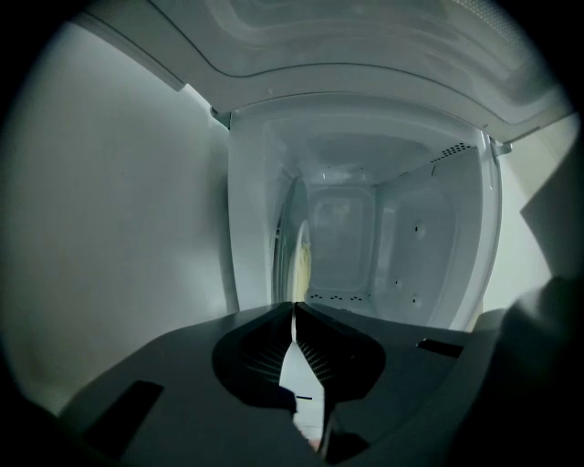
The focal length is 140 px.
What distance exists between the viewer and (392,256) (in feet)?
0.819

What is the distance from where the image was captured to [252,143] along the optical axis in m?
0.083

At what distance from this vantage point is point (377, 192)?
294 millimetres

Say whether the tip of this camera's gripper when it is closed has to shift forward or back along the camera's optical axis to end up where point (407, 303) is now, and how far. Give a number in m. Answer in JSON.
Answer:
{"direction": "forward", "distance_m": 0.070}

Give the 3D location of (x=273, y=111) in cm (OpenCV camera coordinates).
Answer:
(-1.2, -8.1, 7.3)

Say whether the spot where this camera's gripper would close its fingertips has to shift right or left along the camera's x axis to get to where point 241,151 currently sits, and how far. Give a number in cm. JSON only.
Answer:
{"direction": "left", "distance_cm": 4.3}

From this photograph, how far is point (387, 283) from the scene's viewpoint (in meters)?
0.257

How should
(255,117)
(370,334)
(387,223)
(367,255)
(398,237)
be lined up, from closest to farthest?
(370,334), (255,117), (398,237), (387,223), (367,255)

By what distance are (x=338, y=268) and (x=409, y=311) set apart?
0.192m

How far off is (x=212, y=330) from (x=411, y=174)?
295mm

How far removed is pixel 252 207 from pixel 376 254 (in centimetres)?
32.7

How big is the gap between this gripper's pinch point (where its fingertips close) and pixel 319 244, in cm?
23.6

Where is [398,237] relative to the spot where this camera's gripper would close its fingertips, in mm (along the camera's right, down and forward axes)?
(203, -47, 123)

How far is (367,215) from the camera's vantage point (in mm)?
311

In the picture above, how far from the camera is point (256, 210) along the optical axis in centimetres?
9.1

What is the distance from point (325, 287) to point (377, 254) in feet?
0.523

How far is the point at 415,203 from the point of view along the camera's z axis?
0.177 meters

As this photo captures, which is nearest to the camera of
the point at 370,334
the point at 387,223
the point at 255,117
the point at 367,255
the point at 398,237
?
the point at 370,334

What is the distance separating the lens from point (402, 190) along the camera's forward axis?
8.07 inches

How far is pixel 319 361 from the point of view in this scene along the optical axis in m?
0.073

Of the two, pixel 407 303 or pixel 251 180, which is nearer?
pixel 251 180

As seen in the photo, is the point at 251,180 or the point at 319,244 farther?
the point at 319,244

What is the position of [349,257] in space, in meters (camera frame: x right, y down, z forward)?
(0.147, 0.060, 0.334)

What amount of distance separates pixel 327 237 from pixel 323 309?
25.8 cm

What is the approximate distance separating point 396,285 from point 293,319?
242mm

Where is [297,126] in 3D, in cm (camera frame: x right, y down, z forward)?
(0.4, -7.9, 8.6)
